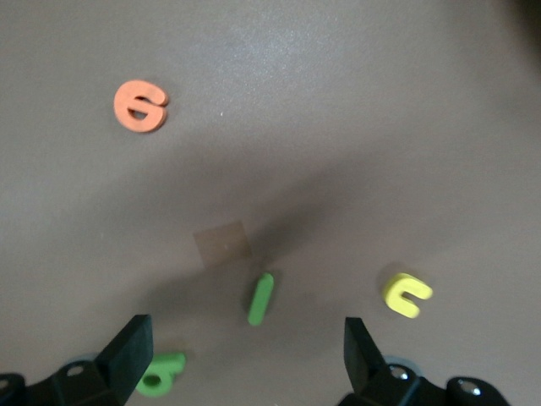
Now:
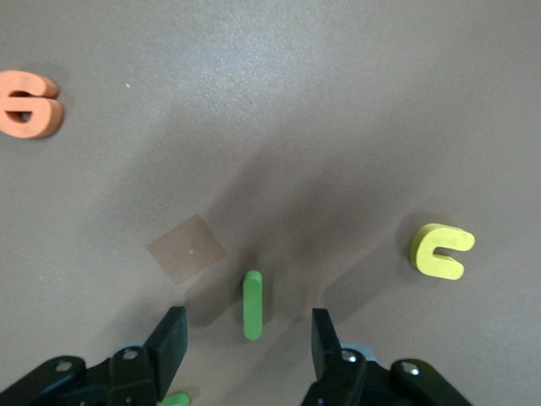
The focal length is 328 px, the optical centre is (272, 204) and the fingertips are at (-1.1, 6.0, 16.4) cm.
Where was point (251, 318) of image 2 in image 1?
[257, 309]
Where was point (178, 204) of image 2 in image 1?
[229, 209]
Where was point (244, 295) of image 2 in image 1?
[256, 291]
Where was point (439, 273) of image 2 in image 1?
[400, 310]
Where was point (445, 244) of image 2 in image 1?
[410, 290]
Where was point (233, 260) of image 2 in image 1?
[255, 262]
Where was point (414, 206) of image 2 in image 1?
[396, 258]
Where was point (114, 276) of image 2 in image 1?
[160, 250]
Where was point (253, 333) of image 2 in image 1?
[255, 321]
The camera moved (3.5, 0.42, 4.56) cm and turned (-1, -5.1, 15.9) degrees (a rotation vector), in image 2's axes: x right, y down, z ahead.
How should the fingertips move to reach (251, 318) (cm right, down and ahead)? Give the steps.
In image 1: (257, 309)
Lens distortion: small
Without the rotation = (257, 309) rotated by (1, 5.1, -15.9) degrees = (314, 299)
Parallax in x = 314 − 251 = 63 px
Pixels from centre = 314 − 272 = 42 px
Depth = (focal length × move right − pixels from centre × move ahead) ÷ parallax = (328 × 3.5 − 42 × 4.56) ÷ 63 = (1148 − 191.52) ÷ 63 = 956.48 ÷ 63 = 15.2 cm
Right of the camera = (x − centre x) × depth ÷ focal length = (251 − 272) × 15.2 ÷ 328 = -1.0 cm
Down from the camera = (y − centre y) × depth ÷ focal length = (318 − 204) × 15.2 ÷ 328 = 5.3 cm
Offset = (right, down, depth) − fingertips = (-1.0, 5.3, 15.2) − (-1.1, 6.0, 16.4) = (0.1, -0.7, -1.2) cm
Would the fingertips close on that exact spot? yes
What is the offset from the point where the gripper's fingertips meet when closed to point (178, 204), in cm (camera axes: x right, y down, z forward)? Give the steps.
In image 1: (229, 209)
Lens distortion: small
Without the rotation = (229, 209) rotated by (1, 5.1, -15.9) degrees = (260, 211)
Parallax in x = 260 − 178 = 82 px
Pixels from centre = 260 − 272 = -12 px
Depth = (focal length × move right − pixels from centre × move ahead) ÷ parallax = (328 × 3.5 − (-12) × 4.56) ÷ 82 = (1148 − (-54.72)) ÷ 82 = 1202.72 ÷ 82 = 14.7 cm
Right of the camera = (x − centre x) × depth ÷ focal length = (178 − 272) × 14.7 ÷ 328 = -4.2 cm
Down from the camera = (y − centre y) × depth ÷ focal length = (204 − 204) × 14.7 ÷ 328 = 0.0 cm
Offset = (right, down, depth) − fingertips = (-4.2, 0.0, 14.7) − (-1.1, 6.0, 16.4) = (-3.1, -6.0, -1.7) cm
Would the fingertips close on that exact spot? no
